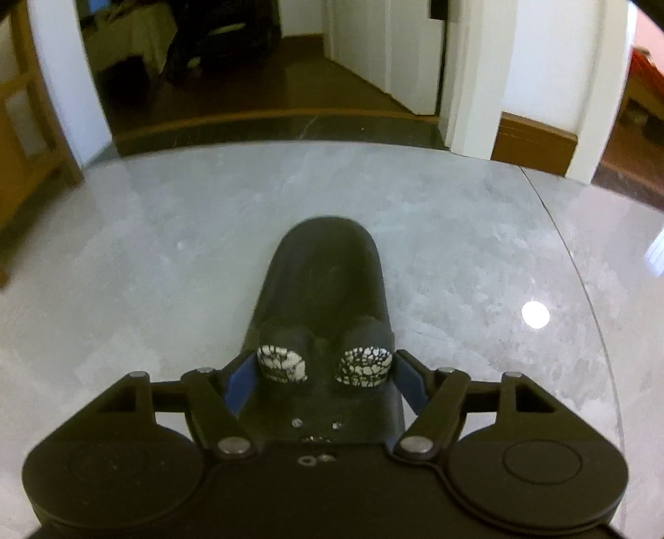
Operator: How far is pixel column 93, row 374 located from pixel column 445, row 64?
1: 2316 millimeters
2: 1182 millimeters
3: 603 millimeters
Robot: 3
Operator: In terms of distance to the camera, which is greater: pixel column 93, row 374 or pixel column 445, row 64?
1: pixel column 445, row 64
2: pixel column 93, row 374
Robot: 1
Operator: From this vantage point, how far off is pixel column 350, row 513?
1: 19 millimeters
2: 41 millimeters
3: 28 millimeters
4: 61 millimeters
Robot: 2
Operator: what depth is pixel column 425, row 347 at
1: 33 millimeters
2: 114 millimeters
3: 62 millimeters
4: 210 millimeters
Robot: 4
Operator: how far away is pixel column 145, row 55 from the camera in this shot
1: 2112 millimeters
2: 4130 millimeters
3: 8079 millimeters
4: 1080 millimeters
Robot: 4
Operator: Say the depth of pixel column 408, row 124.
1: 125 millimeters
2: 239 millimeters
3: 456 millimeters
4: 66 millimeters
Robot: 3
